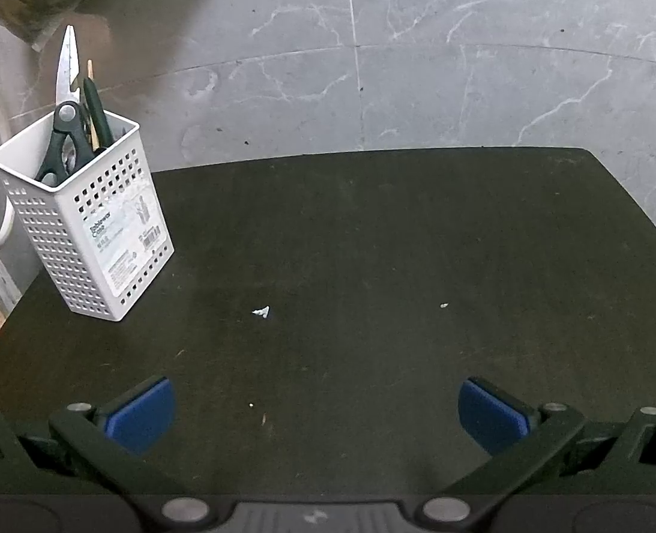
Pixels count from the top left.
How far away from the viewer does the spot at pixel (31, 42) sit in centimeters? Digits only.

37.5

camera to the spot at pixel (476, 59) distance pls
Give it in centimeters. Digits only.

47.6

depth of the spot at pixel (578, 146)
Give it in centimeters. Digits only.

53.1

